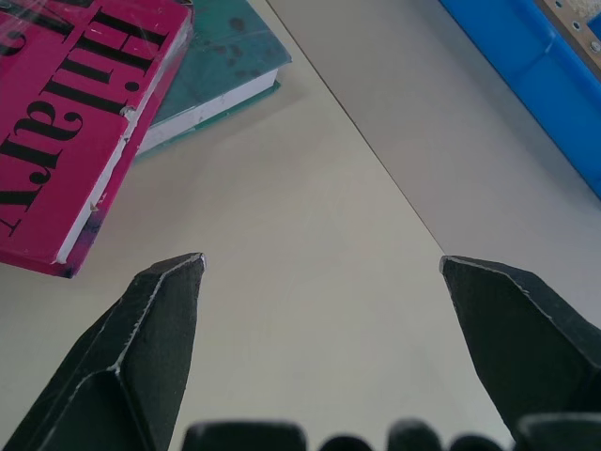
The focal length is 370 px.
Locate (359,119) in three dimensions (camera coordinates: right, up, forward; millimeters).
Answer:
(54, 91, 318)

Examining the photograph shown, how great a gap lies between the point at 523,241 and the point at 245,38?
0.30 meters

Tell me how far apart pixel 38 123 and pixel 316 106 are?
0.20 m

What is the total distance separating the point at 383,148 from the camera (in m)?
0.32

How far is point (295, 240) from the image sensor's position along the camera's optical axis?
26.3cm

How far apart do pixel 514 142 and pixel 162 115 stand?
1.093 ft

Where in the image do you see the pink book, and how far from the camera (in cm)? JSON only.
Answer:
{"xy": [67, 131], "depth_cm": 18.1}

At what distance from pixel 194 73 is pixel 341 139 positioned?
12.5cm

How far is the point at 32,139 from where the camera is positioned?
17.4 centimetres

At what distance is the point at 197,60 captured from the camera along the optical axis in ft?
0.80

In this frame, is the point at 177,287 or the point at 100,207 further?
the point at 100,207

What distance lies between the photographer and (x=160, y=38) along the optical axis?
0.21 metres

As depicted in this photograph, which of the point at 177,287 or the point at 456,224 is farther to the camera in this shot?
the point at 456,224

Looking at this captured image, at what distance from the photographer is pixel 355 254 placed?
27.7 cm

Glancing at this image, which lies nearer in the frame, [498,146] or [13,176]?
[13,176]

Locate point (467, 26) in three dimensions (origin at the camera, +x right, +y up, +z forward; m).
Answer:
(0.180, 0.209, 0.385)

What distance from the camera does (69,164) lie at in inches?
6.93

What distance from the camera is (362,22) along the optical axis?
0.35 metres
